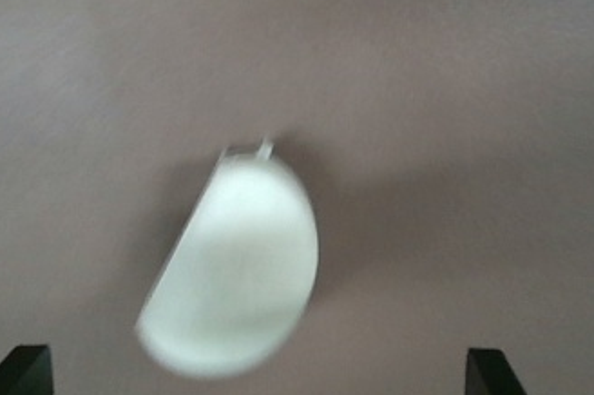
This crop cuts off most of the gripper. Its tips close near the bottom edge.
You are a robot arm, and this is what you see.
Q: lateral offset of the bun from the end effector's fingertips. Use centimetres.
Something like 0.9cm left.

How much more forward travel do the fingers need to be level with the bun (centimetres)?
2.9cm in the pointing direction.

